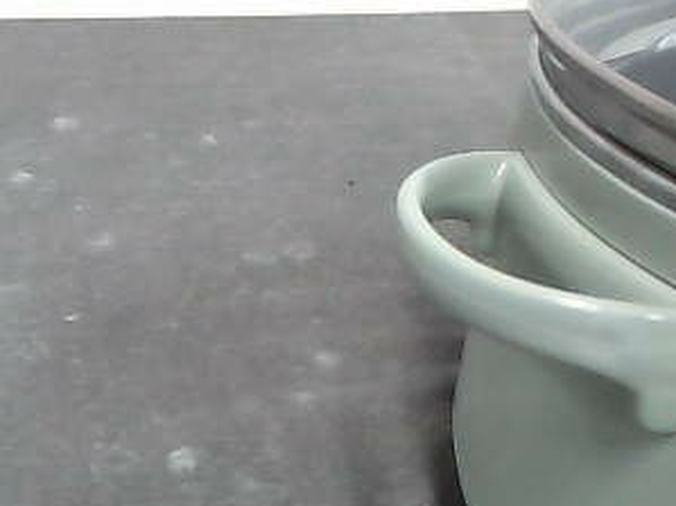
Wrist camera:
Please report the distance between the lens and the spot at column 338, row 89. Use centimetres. 62
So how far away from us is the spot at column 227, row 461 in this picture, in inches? 13
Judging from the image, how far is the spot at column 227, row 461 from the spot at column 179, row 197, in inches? 8
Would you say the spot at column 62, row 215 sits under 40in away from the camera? yes
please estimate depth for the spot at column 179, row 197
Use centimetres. 49
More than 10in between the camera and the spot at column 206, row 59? yes
